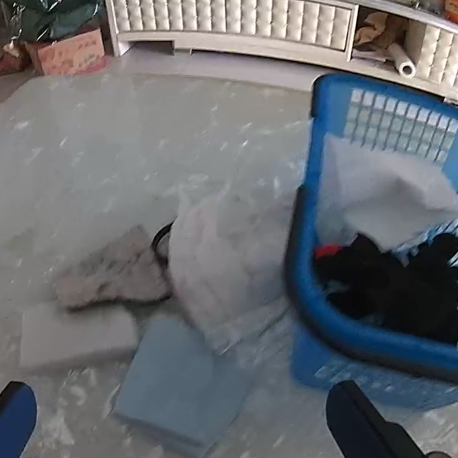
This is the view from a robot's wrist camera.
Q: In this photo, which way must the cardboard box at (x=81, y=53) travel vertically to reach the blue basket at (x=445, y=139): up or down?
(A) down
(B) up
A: A
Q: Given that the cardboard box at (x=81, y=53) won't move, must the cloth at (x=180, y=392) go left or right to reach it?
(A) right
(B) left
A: B
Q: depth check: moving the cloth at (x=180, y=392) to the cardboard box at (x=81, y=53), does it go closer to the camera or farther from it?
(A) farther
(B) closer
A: A
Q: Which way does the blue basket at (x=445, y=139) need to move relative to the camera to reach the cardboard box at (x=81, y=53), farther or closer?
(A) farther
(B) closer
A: A
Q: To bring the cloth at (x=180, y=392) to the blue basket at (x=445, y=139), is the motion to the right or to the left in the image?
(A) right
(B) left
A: A
